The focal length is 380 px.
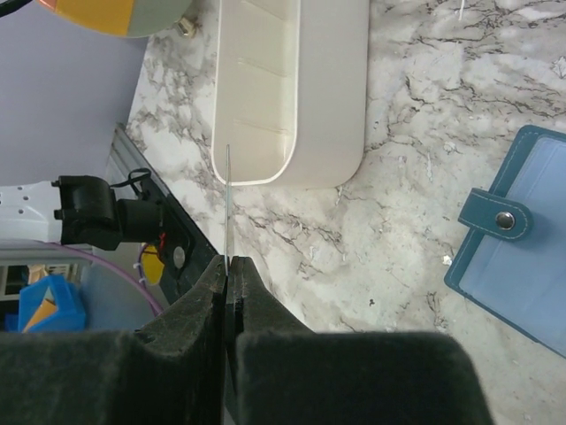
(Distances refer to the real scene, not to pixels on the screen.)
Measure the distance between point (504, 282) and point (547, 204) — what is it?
0.047m

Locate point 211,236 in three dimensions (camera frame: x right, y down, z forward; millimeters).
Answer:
(-88, 30, 465)

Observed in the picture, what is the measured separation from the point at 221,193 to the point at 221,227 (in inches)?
1.62

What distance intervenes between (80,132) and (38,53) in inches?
5.97

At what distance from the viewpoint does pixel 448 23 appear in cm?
26.4

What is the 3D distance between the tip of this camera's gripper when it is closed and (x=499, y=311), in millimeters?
163

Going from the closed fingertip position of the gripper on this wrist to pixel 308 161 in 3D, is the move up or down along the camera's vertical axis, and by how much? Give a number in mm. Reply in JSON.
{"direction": "up", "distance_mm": 54}

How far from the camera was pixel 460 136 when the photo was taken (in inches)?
10.03

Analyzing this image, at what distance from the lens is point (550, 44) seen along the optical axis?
222 mm

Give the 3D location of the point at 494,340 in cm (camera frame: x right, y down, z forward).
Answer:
(12.3, 7.5, 23.3)

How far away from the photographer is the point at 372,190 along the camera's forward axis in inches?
11.83

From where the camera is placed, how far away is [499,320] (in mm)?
232

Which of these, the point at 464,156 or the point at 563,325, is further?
the point at 464,156

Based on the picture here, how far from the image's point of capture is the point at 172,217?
526 millimetres

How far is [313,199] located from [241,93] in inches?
4.47

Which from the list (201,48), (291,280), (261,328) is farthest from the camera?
(201,48)

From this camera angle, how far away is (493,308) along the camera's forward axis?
0.225 meters

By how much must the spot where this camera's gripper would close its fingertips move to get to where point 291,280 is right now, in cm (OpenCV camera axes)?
(2.7, 4.4, 21.2)

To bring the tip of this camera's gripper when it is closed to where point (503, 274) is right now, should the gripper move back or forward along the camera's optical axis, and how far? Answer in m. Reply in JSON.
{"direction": "forward", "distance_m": 0.074}

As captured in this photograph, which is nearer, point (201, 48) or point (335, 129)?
point (335, 129)

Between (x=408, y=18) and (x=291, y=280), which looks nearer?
(x=408, y=18)

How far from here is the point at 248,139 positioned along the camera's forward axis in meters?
0.343

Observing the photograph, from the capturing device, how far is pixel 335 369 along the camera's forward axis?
32mm

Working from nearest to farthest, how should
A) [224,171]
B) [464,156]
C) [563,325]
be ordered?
[563,325] → [464,156] → [224,171]

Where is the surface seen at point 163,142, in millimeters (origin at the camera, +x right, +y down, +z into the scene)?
(-187, -108, 582)

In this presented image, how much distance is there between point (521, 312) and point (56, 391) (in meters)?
0.240

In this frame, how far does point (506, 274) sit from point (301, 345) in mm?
224
